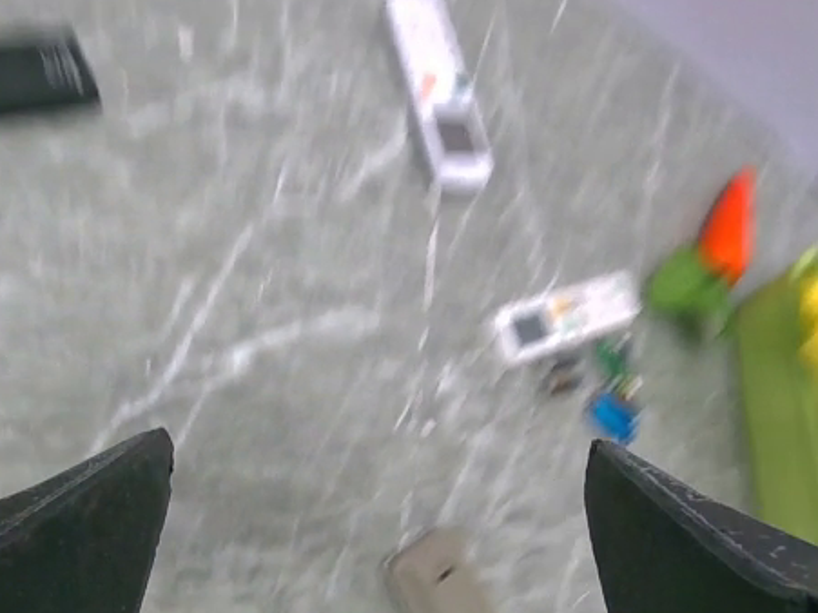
Compared with the jaws, the remote control at (543, 327) is off to the right.
The forward distance from the fingertips along the gripper's axis to the remote control at (543, 327) is 244 millimetres.
